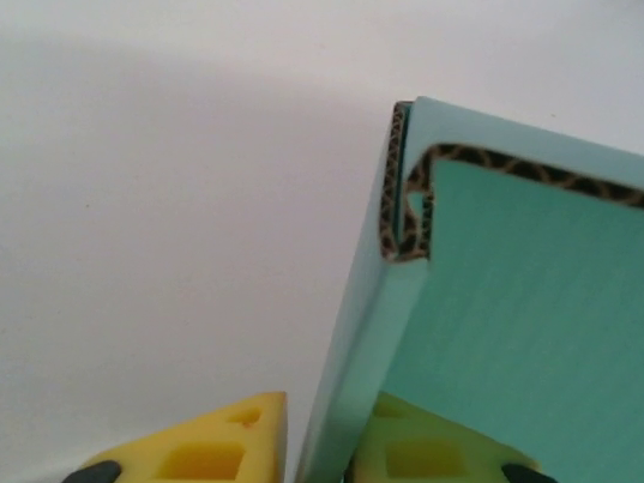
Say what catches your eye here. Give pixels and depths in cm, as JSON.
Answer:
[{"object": "paper box", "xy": [552, 300], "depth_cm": 11.8}]

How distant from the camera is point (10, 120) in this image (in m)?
0.15

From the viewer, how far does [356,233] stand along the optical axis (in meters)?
0.22

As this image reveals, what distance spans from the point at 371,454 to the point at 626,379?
96mm

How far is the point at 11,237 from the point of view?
0.14 m

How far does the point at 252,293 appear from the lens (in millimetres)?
181

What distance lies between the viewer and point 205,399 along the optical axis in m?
0.16

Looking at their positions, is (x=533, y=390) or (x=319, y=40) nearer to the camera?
(x=533, y=390)

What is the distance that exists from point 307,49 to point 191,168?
10.2 cm

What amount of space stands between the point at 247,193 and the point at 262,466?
0.14 meters

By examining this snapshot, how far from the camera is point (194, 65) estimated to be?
20.3 centimetres

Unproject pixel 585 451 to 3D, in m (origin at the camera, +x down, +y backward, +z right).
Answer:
(0.060, -0.136, 0.075)

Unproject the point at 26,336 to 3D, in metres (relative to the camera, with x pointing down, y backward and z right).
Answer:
(0.028, -0.138, -0.089)

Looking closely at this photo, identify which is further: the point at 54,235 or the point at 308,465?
the point at 54,235

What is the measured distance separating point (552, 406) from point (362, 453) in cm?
8.7

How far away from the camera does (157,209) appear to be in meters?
0.17

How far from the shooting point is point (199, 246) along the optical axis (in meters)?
0.18
